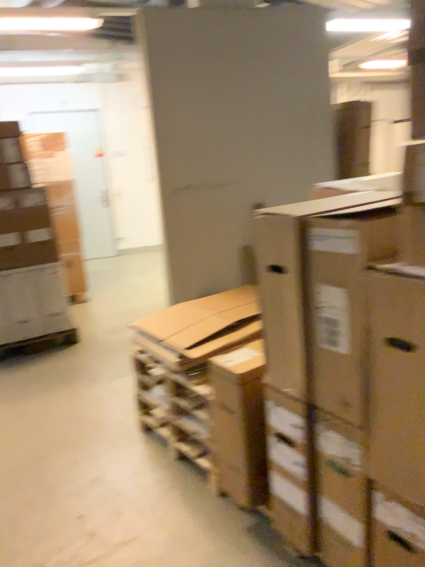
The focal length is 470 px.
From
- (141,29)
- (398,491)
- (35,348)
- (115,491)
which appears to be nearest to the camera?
(398,491)

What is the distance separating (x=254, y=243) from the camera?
11.5 feet

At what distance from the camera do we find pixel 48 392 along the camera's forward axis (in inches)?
130

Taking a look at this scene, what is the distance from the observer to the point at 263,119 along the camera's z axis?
3432mm

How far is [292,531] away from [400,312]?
3.92 feet

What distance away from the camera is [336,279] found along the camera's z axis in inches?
55.2

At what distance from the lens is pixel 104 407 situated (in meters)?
3.05

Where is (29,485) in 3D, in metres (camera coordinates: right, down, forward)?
(-0.92, 1.05, 2.38)

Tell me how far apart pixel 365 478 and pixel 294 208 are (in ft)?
2.85

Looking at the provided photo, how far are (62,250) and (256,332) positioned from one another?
224 cm

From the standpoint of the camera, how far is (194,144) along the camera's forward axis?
10.9 feet

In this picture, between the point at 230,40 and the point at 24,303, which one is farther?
the point at 24,303

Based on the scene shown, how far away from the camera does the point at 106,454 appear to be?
258 cm

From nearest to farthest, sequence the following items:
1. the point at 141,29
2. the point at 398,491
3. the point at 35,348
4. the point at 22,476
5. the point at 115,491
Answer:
the point at 398,491, the point at 115,491, the point at 22,476, the point at 141,29, the point at 35,348

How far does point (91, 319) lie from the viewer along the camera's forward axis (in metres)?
4.64

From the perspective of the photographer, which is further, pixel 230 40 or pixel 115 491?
pixel 230 40

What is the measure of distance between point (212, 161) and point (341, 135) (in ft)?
3.32

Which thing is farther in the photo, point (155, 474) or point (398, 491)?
point (155, 474)

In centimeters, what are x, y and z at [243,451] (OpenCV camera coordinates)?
(13, 73, 198)

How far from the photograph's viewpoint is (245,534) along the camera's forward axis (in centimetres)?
197

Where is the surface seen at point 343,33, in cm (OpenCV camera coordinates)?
(95, -175, 338)

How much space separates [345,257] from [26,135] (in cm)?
321

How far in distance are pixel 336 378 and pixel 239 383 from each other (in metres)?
0.49
